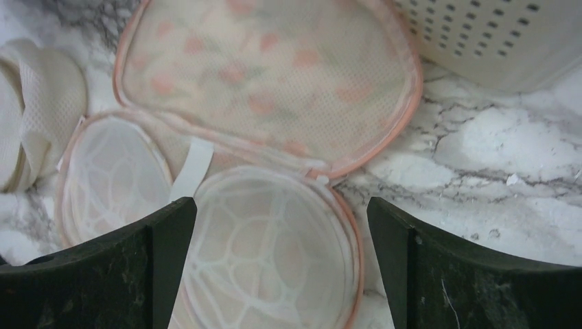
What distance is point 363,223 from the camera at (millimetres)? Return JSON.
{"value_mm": 226}
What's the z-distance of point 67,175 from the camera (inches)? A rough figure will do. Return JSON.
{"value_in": 13}
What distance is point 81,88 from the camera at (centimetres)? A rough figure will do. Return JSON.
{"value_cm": 34}
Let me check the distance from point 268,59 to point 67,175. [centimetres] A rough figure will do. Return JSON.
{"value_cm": 26}
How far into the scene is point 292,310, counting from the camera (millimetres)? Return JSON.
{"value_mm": 237}
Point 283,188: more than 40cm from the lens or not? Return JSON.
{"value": false}
